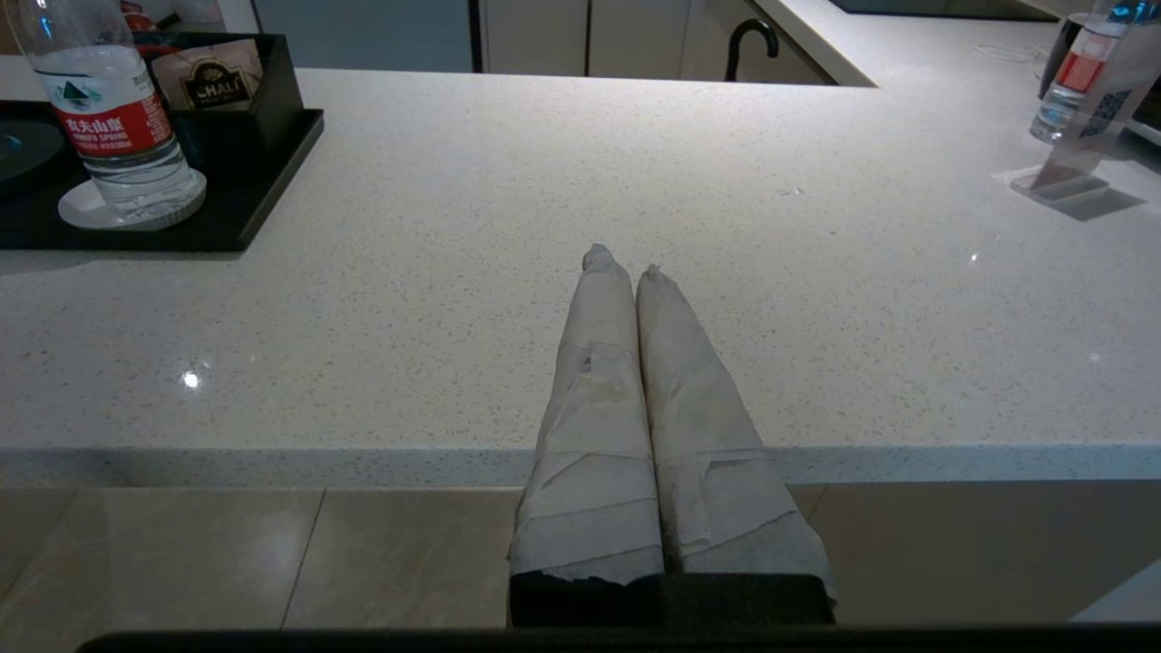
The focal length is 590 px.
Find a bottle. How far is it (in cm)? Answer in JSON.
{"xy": [74, 37], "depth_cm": 37.7}
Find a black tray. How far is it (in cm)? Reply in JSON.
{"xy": [219, 229], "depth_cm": 46.4}
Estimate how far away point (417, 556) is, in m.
1.186
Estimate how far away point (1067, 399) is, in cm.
38.1
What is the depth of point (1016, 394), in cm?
38.2
